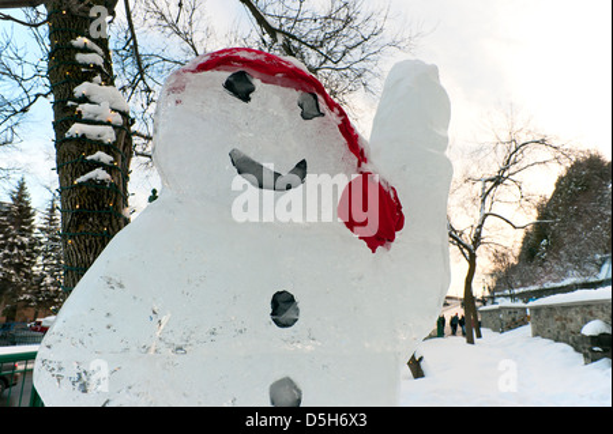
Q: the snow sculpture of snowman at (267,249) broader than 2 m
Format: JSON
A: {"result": false}
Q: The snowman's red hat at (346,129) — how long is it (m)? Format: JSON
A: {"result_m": 0.88}
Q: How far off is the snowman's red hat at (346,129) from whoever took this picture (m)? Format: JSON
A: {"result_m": 1.69}
